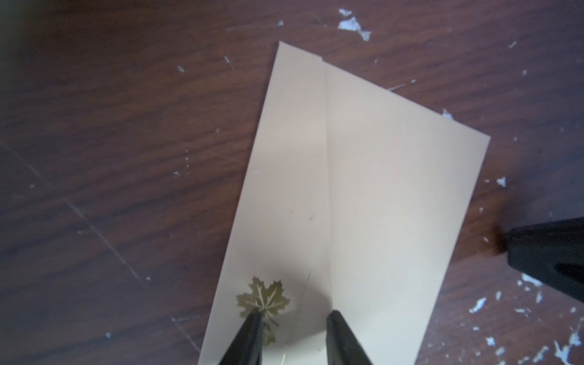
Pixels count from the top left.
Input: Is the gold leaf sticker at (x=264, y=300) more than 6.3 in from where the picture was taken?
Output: no
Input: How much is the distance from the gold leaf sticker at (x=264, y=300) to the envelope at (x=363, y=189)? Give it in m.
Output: around 0.065 m
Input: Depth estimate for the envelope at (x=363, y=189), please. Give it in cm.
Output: around 9.4 cm
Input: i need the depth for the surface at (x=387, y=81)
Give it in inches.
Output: around 3.5 in
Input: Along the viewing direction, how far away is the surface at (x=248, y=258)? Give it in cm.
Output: around 9.0 cm
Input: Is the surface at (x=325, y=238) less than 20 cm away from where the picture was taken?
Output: yes
